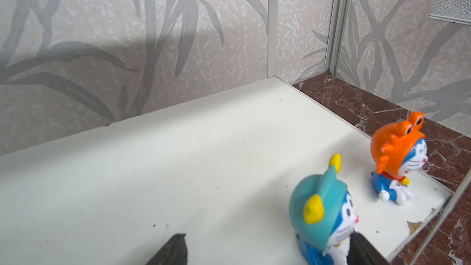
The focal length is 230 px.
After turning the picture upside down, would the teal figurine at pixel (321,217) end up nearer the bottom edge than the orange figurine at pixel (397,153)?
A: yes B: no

B

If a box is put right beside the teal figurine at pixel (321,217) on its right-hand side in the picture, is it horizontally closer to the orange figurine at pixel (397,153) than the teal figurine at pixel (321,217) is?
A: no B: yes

B

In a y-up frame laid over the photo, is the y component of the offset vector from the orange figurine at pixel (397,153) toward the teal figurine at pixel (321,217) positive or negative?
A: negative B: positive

A

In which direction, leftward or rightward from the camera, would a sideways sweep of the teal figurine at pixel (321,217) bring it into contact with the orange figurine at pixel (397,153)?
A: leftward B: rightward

B

